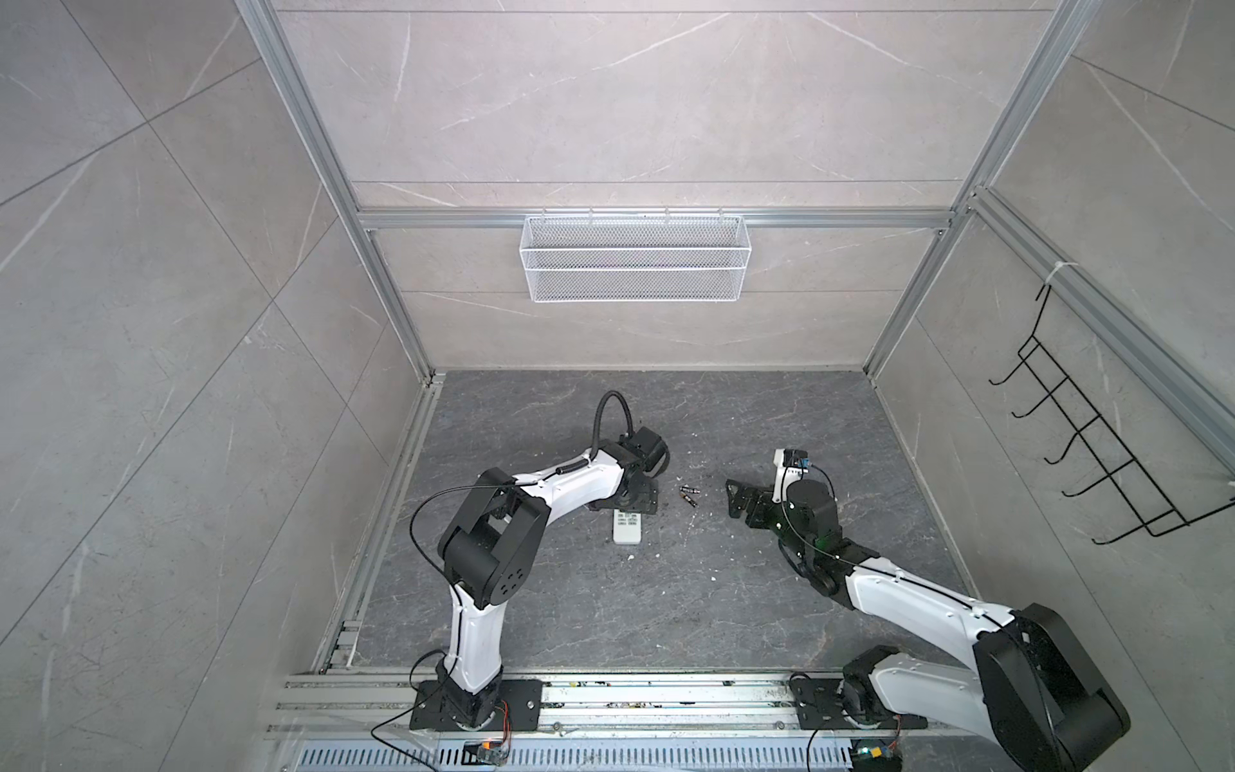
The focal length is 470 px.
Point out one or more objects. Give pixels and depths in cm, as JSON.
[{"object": "white wire mesh basket", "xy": [595, 267], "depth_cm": 89.6}]
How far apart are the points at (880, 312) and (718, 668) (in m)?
0.883
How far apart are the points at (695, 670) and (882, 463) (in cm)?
61.5
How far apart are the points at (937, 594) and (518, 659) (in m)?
0.639
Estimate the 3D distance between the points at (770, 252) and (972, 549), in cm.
72.4
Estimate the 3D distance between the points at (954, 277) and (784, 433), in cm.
47.0
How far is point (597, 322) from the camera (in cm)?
116.2
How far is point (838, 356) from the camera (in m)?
1.251
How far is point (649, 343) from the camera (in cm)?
120.7
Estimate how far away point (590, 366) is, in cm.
126.5
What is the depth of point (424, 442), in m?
1.090
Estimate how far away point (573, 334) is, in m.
1.175
